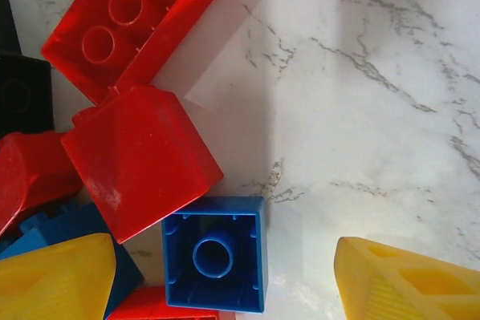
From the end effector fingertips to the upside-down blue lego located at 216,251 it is 1.7 cm.
